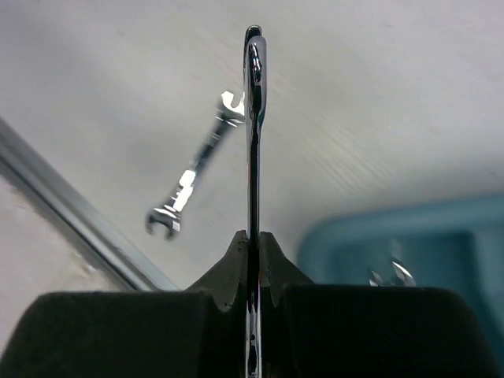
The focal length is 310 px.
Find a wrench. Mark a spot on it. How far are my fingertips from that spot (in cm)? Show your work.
Where the fingertips would meet: pixel (251, 239), depth ≈ 14.9 cm
Wrench: pixel (167, 214), depth ≈ 29.4 cm
Forward = object depth - fingertip depth = 29.4 - 14.9 = 14.5 cm
Right of the fingertips ≈ -8.2 cm
Down from the fingertips ≈ -0.1 cm
Total distance = sqrt(forward^2 + right^2 + down^2) = sqrt(14.5^2 + (-8.2)^2 + (-0.1)^2) = 16.7 cm
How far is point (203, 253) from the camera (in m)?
0.293
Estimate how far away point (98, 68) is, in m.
0.297
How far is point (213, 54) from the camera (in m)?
0.284
